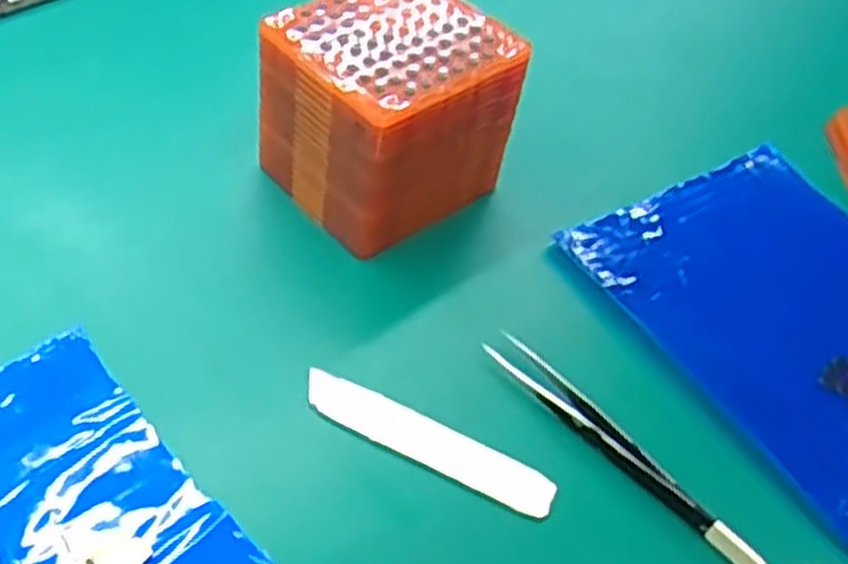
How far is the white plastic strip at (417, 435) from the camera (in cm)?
33.8
